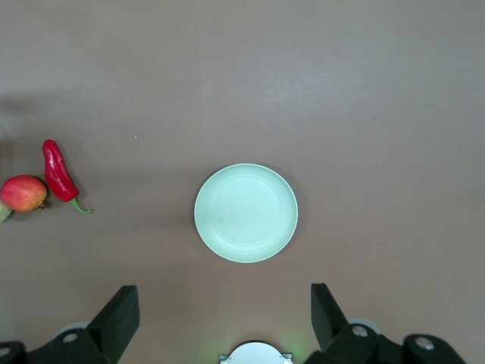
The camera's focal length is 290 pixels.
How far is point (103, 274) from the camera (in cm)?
70.5
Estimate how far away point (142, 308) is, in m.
0.72
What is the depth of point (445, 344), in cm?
9.5
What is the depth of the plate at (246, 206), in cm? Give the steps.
Physical size ~ 22.5 cm
Edge pixels: (194, 213), (297, 213)
Apparent size = 297 - 194 = 103 px
Depth = focal length * physical size / apparent size = 290 * 22.5 / 103 = 63.3 cm
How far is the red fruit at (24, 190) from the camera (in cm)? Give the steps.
Physical size ~ 7.6 cm
Edge pixels: (13, 208), (34, 176)
Apparent size = sqrt((34 - 13)**2 + (208 - 176)**2) = 38 px
Depth = focal length * physical size / apparent size = 290 * 7.6 / 38 = 58.0 cm
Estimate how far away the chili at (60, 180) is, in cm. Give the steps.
Physical size ~ 15.1 cm
Edge pixels: (42, 144), (75, 207)
Apparent size = sqrt((75 - 42)**2 + (207 - 144)**2) = 71 px
Depth = focal length * physical size / apparent size = 290 * 15.1 / 71 = 61.7 cm
